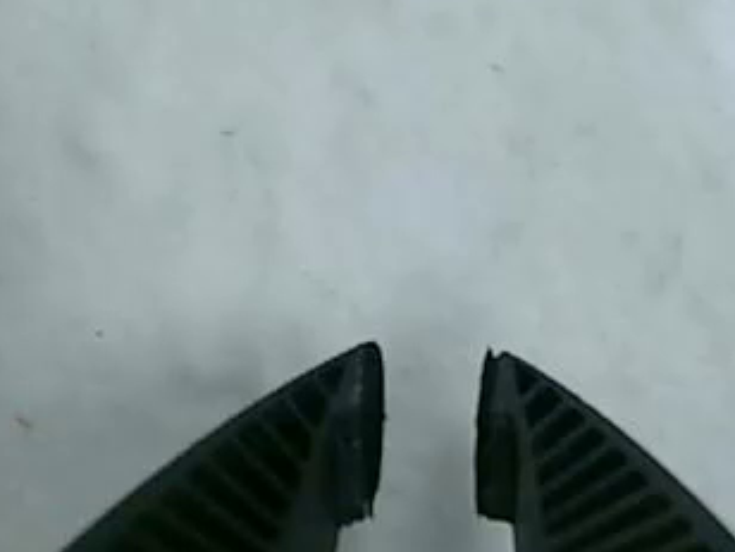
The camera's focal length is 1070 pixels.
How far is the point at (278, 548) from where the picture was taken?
4.1 inches.
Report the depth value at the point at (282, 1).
6.2 inches.
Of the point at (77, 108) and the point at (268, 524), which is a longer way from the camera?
The point at (77, 108).
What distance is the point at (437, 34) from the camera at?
6.1 inches.
